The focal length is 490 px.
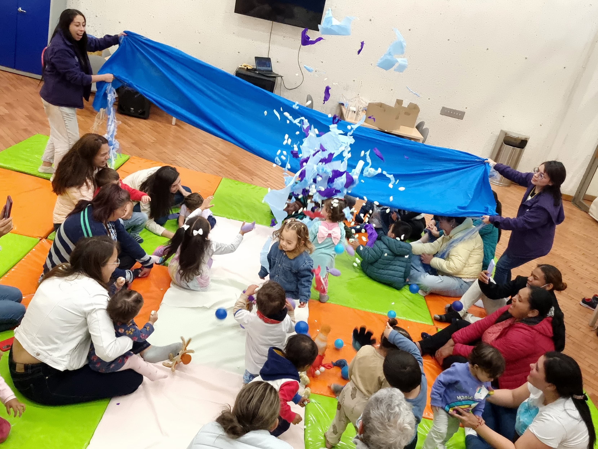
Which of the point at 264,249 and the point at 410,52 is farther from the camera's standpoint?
the point at 410,52

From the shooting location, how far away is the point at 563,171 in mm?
3248

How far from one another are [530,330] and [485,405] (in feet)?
1.55

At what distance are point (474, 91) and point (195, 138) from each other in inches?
147

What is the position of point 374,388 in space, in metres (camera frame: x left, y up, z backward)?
(-0.33, -0.71, -2.14)

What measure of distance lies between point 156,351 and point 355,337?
1.07m

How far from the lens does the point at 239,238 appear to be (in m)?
3.10

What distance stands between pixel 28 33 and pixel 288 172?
4.20 m

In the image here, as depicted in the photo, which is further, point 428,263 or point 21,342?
point 428,263

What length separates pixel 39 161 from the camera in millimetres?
4133

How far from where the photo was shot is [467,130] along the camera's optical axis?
266 inches

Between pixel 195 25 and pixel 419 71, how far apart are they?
302 cm

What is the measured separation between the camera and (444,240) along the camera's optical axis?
3746 millimetres

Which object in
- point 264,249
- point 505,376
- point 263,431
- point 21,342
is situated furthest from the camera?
point 264,249

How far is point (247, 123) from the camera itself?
385cm

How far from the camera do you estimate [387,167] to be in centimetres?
389

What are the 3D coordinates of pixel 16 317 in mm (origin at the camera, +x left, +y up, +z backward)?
(1396, -457, -2422)

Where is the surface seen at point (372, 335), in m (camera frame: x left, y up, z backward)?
(-0.46, -0.70, -3.06)

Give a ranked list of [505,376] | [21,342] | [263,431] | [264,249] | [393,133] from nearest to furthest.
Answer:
[263,431] < [21,342] < [505,376] < [264,249] < [393,133]

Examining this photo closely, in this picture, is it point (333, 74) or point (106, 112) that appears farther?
point (333, 74)

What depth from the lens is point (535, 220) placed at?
3375 mm

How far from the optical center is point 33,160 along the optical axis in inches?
162

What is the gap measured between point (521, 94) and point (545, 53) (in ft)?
1.86
